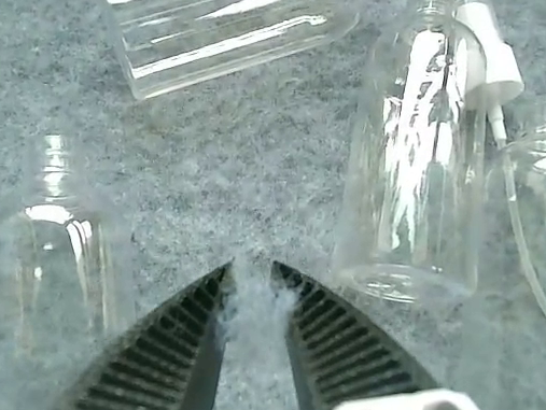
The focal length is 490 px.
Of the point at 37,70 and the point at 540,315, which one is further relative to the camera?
the point at 37,70

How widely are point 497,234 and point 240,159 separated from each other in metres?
0.097

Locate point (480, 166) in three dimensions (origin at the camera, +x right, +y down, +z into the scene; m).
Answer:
(0.078, -0.015, 0.184)

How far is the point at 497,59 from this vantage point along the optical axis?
7.11 inches

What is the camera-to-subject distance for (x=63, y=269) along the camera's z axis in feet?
0.535

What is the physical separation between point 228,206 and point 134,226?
0.034 m

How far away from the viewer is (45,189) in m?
0.173

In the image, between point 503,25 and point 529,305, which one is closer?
point 529,305

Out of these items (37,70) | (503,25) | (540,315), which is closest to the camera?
(540,315)

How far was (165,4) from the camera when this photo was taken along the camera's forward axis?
6.42 inches

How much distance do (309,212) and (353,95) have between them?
54 millimetres

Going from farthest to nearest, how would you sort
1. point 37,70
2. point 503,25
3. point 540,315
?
point 503,25, point 37,70, point 540,315

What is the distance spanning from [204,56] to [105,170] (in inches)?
2.33

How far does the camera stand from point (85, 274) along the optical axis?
163mm

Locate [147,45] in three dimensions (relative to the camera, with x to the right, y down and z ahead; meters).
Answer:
(-0.045, -0.057, 0.174)

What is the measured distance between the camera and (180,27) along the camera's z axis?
0.174 meters

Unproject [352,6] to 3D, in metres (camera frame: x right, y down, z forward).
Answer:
(0.034, -0.083, 0.206)

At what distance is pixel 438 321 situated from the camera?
165 mm

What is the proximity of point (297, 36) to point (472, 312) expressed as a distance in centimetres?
12.6

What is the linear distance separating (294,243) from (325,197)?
0.071 ft

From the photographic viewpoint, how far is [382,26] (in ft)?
0.683

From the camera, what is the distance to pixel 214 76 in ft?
0.634

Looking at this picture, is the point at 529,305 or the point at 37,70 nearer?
the point at 529,305
